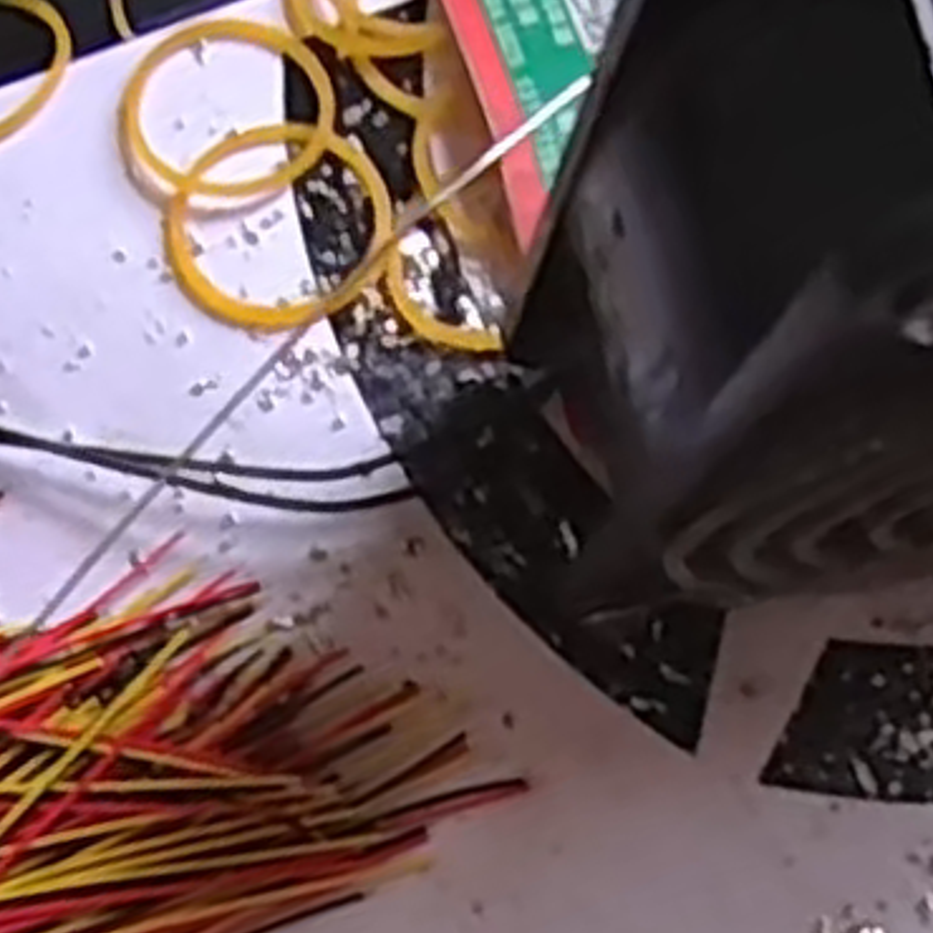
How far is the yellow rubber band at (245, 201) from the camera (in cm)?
22.1
